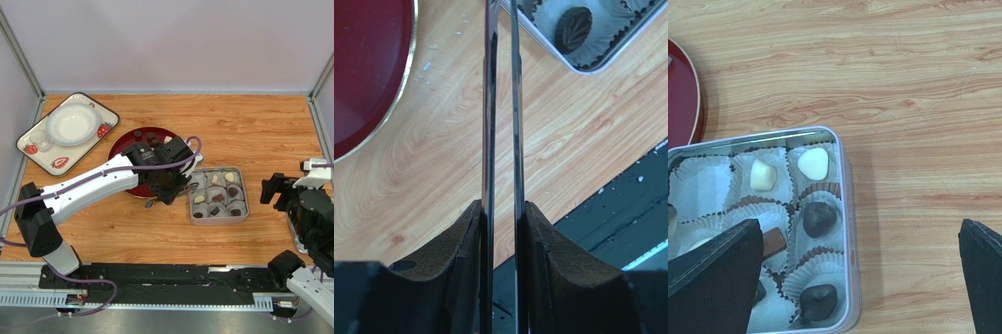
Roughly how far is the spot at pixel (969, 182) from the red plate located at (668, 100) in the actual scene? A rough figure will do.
367 mm
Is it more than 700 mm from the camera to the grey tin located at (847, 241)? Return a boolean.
false
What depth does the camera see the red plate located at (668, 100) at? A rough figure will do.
506 mm
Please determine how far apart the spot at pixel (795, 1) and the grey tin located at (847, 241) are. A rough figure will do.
346 mm
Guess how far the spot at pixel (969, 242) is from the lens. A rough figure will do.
131 mm
